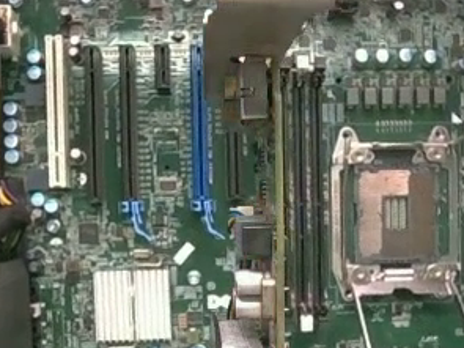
**Question:** i wonder if the CPU socket is wider than 10 cm
Reply YES or NO.
**Answer:** NO

**Question:** How much distance lies between the motherboard at pixel (412, 101) and the CPU socket at pixel (395, 191), point to point, in cm? Number only.
**Answer:** 5.4

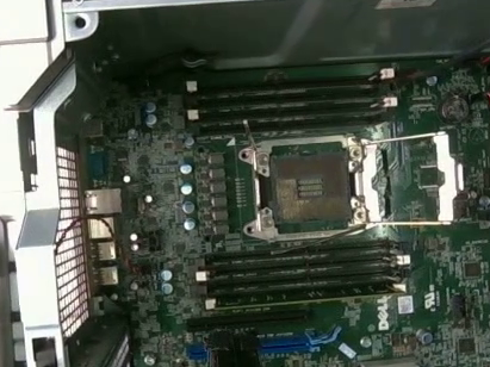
**Question:** i wonder if the processor chip at pixel (311, 185) is wider than 4 cm
Reply YES or NO.
**Answer:** YES

